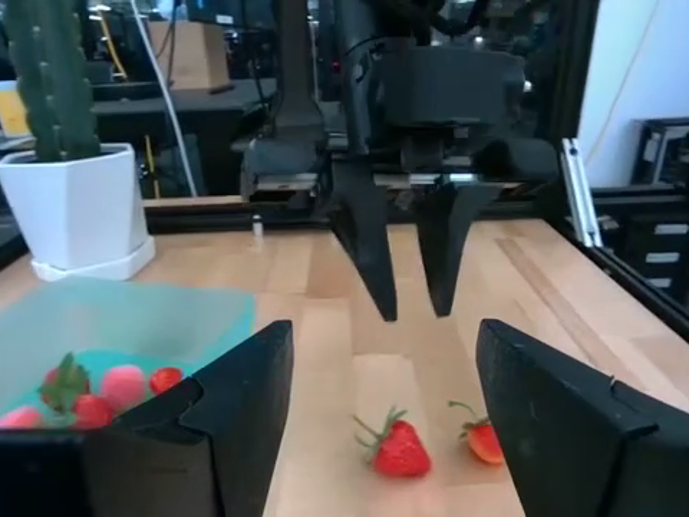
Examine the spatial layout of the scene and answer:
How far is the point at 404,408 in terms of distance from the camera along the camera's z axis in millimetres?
334

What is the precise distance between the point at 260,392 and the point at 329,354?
1.070ft

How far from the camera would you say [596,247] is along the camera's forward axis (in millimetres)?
580

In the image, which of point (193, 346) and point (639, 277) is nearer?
point (193, 346)

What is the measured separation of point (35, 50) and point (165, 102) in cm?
51.9

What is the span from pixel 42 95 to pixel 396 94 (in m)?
0.421

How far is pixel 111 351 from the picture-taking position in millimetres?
406

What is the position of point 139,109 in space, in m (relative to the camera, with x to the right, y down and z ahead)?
(-0.414, -0.301, 0.939)

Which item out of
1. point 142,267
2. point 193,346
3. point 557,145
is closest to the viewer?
point 193,346

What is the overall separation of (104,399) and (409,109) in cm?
28.0

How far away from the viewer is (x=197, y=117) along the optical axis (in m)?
0.954

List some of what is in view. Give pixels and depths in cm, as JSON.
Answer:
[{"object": "berries", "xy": [401, 445], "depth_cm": 27.1}]

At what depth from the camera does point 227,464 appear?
64 millimetres

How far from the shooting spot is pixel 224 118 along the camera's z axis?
37.77 inches

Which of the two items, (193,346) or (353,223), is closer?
(353,223)

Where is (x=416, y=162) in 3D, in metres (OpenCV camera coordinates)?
(0.040, -0.053, 0.257)

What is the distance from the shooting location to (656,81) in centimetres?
301.3

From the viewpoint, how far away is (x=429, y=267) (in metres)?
0.298
